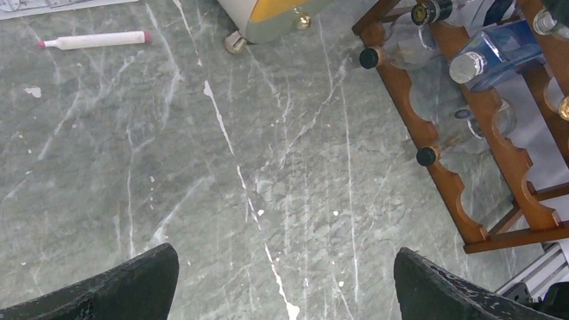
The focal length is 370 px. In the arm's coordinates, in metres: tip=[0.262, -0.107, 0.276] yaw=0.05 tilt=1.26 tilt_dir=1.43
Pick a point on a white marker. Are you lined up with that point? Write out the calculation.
White marker: pixel (123, 38)
Going straight down, the gripper lands at: (155, 295)
Offset right in the image ~ -0.072 m
Offset up in the image ~ 0.275 m
Image right, in the arm's axes = (cos(yaw), sin(yaw)) = (cos(0.05), sin(0.05)) = (0.999, 0.050)
Image up, in the arm's axes = (-sin(yaw), cos(yaw)) = (-0.050, 0.999)
Move = offset right * image right + offset up * image up = -0.072 * (0.999, 0.050) + 0.275 * (-0.050, 0.999) = (-0.086, 0.271) m
Goal = tip + move = (0.262, -0.107) + (-0.086, 0.271) = (0.176, 0.164) m
Length of the move = sqrt((-0.086)**2 + 0.271**2) = 0.284 m
Lined up (within 0.02 m)? 0.284 >= 0.02, so no
